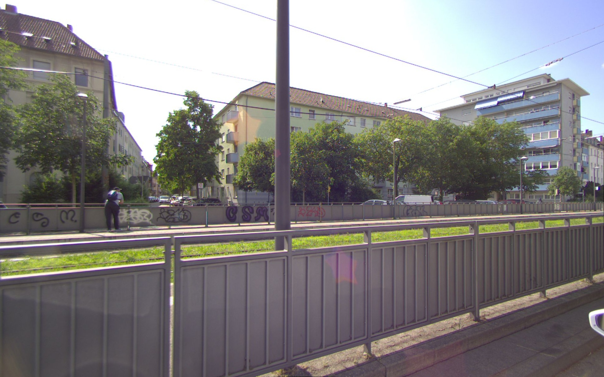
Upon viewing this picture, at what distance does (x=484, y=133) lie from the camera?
143ft

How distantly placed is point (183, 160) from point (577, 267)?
135 ft

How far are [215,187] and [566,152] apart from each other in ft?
220

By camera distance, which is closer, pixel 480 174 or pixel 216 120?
pixel 480 174

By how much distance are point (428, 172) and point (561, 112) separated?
4081 cm

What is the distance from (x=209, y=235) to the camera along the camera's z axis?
34.9 feet

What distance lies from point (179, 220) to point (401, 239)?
336 inches

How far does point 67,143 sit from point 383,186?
45.1 metres

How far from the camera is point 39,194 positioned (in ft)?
65.2

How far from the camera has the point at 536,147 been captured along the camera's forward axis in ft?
211

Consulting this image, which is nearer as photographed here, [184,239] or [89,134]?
[184,239]

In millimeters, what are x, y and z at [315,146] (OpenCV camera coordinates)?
(906, -3347, 24247)

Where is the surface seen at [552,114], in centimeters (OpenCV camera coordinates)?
(4718, -1390, 5894)

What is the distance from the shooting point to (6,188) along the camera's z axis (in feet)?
94.4

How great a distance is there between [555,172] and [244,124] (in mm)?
47592

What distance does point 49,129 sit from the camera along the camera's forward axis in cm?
1616

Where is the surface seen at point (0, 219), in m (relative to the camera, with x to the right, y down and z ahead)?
(-9.62, 0.88, 9.82)

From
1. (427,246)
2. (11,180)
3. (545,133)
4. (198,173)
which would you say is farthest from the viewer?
(545,133)

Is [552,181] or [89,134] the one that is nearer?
[89,134]

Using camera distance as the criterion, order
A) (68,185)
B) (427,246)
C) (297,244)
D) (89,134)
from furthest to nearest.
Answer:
(68,185) > (89,134) > (297,244) > (427,246)

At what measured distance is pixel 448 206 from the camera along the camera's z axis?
21.2 metres

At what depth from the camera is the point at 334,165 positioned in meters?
29.4

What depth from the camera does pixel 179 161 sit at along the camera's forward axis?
39969mm
